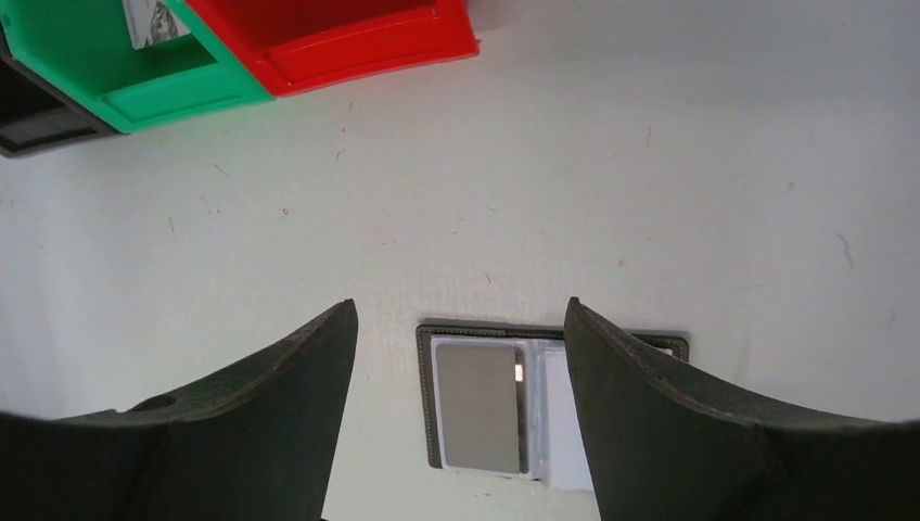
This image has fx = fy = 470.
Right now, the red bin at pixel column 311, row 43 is 17 cm from the gripper tips.
